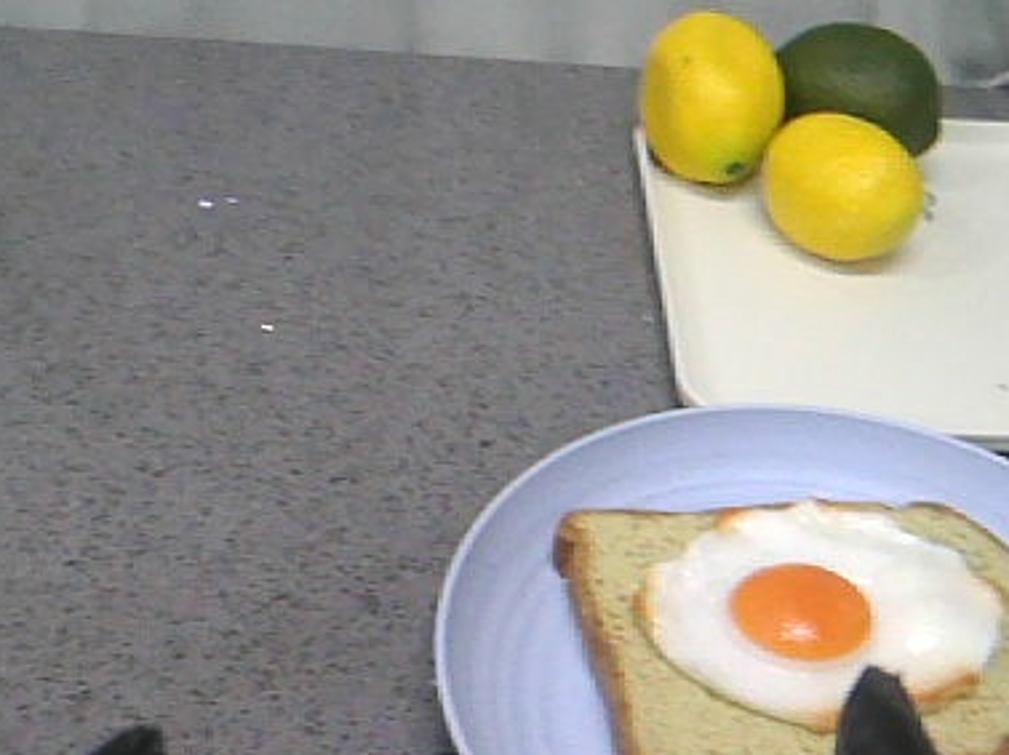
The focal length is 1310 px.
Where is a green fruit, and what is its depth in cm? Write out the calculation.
Location: (863, 70)
Edges: (776, 55), (938, 102)
Size in the image = √((938 - 776)² + (102 - 55)²) = 169 px
Physical size ≈ 7.8 cm
Distance from the camera = focal length · physical size / size in the image = 1310 · 7.8 / 169 = 60.5 cm
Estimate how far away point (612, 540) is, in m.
0.40
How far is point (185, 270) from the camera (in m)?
0.55
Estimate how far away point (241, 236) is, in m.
0.57
